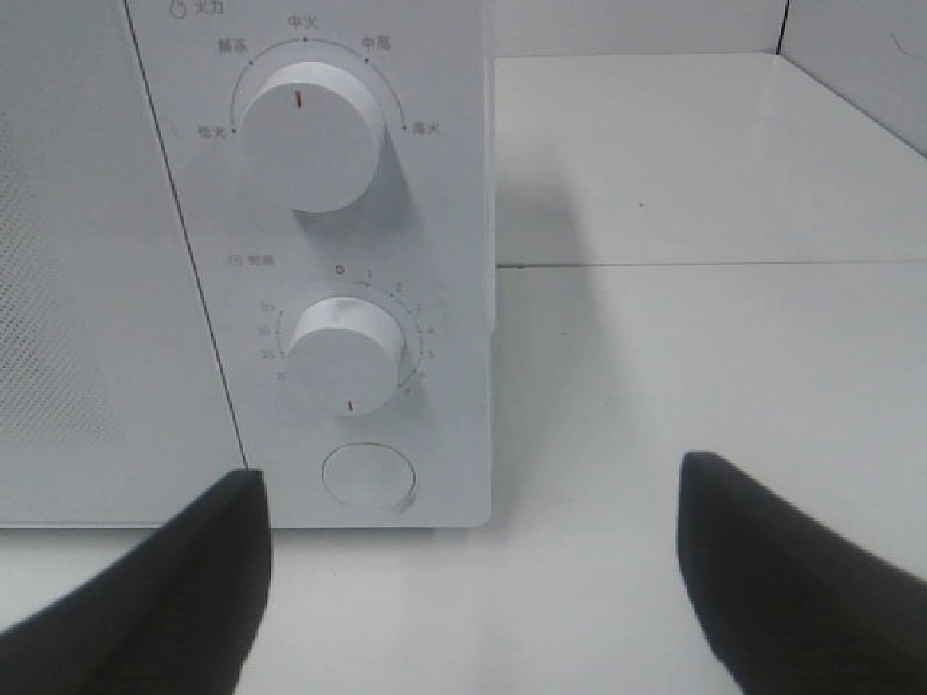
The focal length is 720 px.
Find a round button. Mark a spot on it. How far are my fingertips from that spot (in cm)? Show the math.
Where the fingertips would meet: pixel (466, 508), depth ≈ 12.0 cm
Round button: pixel (365, 475), depth ≈ 27.7 cm
Ahead = object depth − fingertip depth = 27.7 − 12.0 = 15.7 cm
Right of the fingertips ≈ -3.8 cm
Down from the fingertips ≈ 2.8 cm
Straight-line distance = √(ahead² + right² + down²) = √(15.7² + (-3.8)² + 2.8²) = 16.4 cm
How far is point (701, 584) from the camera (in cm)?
11.2
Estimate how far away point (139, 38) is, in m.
0.19
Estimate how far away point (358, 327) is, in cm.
22.3
